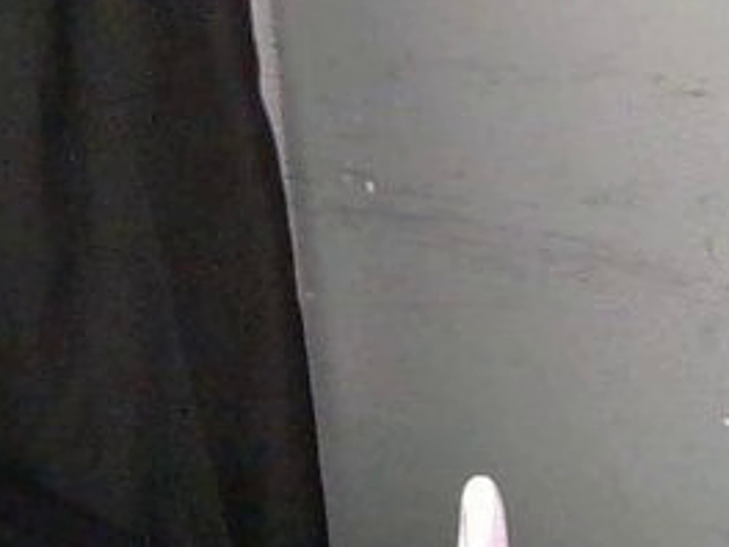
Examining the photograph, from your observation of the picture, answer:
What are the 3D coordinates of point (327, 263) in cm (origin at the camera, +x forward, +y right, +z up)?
(100.1, -3.3, 1.0)

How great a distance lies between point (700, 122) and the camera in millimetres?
723

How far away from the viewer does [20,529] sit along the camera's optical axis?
0.801m

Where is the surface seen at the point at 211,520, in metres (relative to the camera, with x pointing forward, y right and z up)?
(1.064, -0.145, -0.235)

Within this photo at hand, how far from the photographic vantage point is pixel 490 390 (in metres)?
0.918

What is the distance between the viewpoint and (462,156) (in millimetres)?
863

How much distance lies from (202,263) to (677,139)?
17.61 inches

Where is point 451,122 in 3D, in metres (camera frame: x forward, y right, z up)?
(0.859, 0.070, 0.120)

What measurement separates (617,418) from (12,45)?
0.567m

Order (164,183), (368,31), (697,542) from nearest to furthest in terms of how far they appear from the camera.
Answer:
1. (697,542)
2. (368,31)
3. (164,183)

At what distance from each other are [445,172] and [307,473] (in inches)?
13.56

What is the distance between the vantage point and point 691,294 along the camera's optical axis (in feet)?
2.515

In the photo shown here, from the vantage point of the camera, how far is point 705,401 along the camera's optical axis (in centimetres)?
78.7

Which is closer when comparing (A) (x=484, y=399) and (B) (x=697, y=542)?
(B) (x=697, y=542)

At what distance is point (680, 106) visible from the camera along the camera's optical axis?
28.67 inches

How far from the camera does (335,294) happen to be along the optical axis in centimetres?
100.5

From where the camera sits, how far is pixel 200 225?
97.7 cm

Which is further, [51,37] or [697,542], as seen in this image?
[51,37]

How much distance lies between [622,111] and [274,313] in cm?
38.4

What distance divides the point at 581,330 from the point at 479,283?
0.319 feet

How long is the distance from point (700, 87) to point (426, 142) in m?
0.242

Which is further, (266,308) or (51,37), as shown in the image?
(266,308)

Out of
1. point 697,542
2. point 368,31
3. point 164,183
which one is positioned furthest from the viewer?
point 164,183
